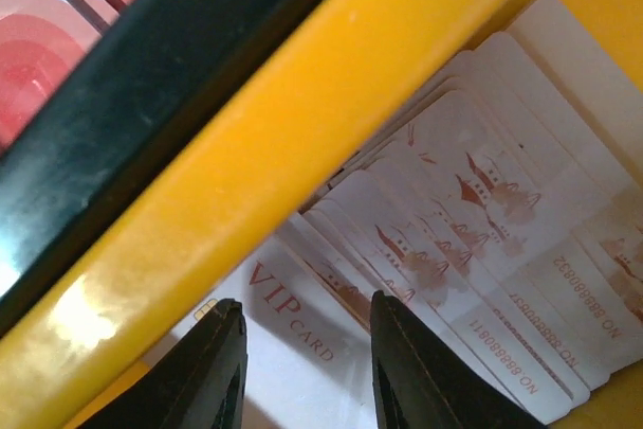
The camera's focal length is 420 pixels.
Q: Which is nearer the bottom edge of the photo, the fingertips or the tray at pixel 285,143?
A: The fingertips are nearer the bottom of the photo than the tray at pixel 285,143.
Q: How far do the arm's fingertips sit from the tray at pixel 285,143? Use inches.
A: Around 2.5 in to the tray at pixel 285,143.
